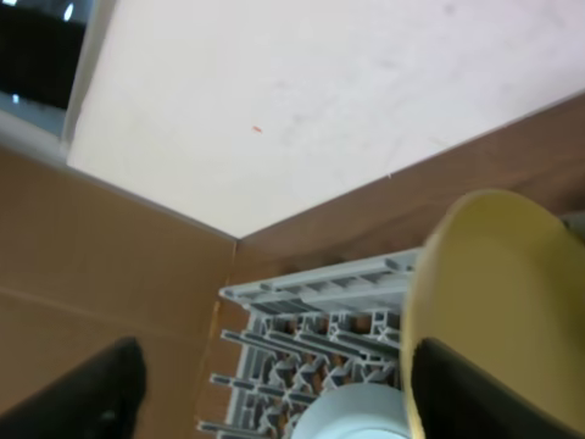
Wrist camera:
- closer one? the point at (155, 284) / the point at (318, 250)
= point at (318, 250)
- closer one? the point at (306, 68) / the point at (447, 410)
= point at (447, 410)
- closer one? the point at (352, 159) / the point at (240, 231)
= point at (352, 159)
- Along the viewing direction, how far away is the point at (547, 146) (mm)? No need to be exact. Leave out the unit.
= 351
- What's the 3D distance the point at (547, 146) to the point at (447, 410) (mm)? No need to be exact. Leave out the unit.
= 346
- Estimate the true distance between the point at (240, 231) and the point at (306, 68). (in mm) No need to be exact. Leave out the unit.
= 448
